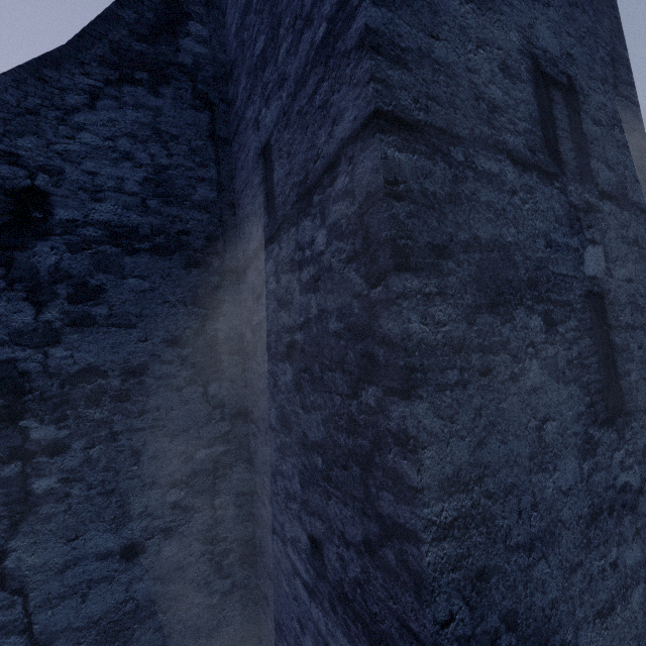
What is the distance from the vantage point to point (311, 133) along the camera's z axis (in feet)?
6.57

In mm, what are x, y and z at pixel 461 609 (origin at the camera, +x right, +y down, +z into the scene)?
(551, 1136, 1282)

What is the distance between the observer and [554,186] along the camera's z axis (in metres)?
2.12

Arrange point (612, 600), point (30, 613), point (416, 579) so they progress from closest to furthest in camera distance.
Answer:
point (416, 579), point (612, 600), point (30, 613)

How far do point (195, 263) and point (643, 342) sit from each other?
13.1ft

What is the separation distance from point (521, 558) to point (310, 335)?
153cm

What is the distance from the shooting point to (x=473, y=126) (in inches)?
70.3

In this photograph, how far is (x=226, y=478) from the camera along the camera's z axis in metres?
3.27

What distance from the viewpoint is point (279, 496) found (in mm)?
2668

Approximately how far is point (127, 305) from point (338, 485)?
2.58 meters

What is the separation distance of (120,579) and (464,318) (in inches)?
138

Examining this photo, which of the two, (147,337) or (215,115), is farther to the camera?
(215,115)

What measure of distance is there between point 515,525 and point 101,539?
319cm

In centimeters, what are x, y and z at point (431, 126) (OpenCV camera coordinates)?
(54, -98, 161)

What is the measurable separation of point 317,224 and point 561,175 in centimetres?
172

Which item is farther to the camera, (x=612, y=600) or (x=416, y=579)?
(x=612, y=600)

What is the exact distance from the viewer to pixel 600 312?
7.13 ft

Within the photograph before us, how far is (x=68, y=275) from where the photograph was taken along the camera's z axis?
9.53 feet

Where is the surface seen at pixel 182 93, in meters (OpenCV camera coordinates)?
(-1.58, -2.58, 3.63)

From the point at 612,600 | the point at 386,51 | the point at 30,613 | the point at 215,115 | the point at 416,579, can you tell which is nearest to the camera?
the point at 416,579

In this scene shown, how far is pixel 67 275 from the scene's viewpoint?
2.90 metres

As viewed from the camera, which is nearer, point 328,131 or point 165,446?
point 328,131

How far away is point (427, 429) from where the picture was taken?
4.36 feet
